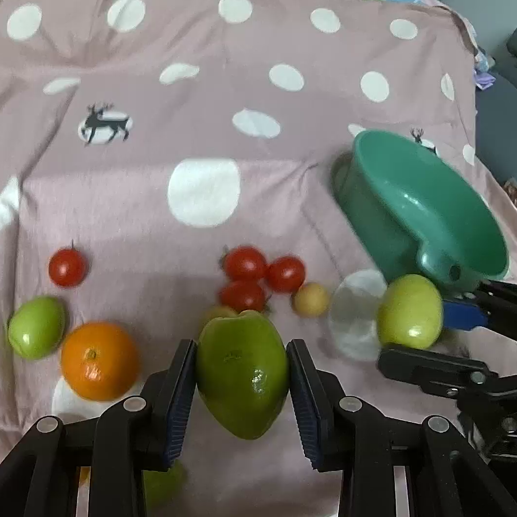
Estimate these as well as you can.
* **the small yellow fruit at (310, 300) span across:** 28 mm.
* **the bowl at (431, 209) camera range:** 334 mm.
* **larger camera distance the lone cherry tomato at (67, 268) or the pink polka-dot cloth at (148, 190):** The pink polka-dot cloth.
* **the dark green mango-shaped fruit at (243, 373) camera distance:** 97 mm.
